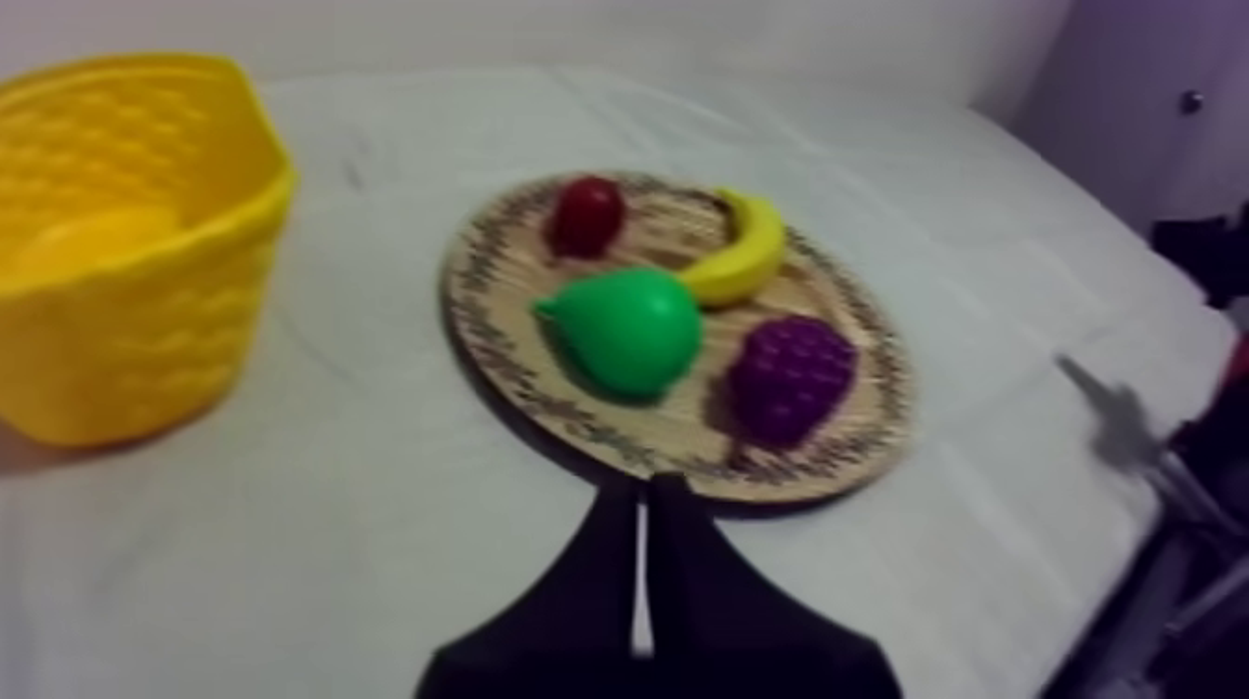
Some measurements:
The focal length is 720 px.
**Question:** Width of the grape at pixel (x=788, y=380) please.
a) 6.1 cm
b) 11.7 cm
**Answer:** a) 6.1 cm

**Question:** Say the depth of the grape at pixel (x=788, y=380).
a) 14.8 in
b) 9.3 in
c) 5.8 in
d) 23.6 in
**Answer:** a) 14.8 in

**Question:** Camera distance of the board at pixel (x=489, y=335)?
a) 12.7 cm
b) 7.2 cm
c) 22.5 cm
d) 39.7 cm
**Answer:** d) 39.7 cm

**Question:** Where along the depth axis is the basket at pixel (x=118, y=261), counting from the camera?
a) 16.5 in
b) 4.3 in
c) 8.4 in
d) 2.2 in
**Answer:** c) 8.4 in

